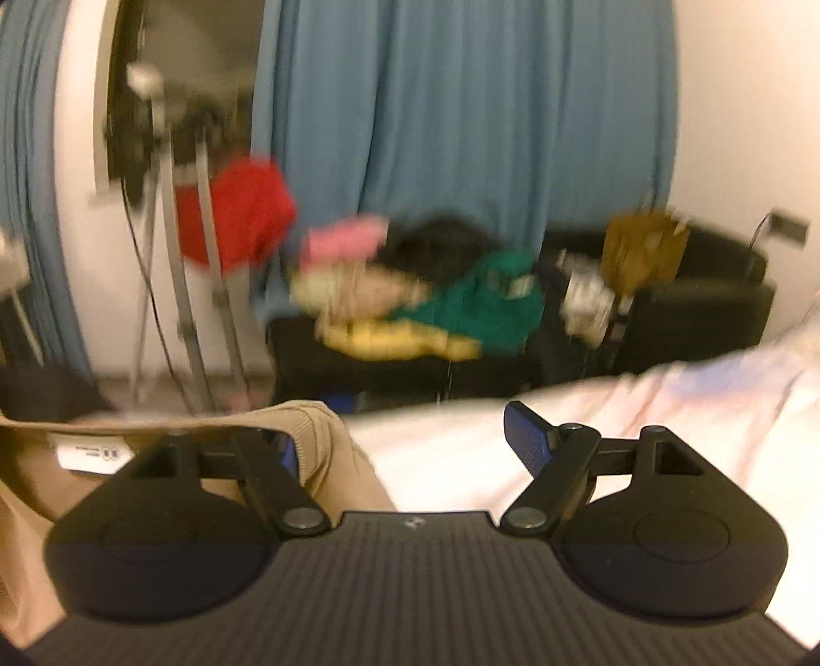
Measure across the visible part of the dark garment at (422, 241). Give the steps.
Real size ~ 26.9 cm
Opposite edges: (388, 229), (478, 261)
Apparent size = sqrt((478 - 388)**2 + (261 - 229)**2) = 96 px
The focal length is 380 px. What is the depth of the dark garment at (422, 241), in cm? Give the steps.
Depth = focal length * real size / apparent size = 380 * 26.9 / 96 = 106.5 cm
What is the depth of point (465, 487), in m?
0.285
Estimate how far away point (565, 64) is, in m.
1.097
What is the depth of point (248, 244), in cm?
87.8
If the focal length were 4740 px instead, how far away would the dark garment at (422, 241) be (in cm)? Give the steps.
Depth = focal length * real size / apparent size = 4740 * 26.9 / 96 = 1328.2 cm
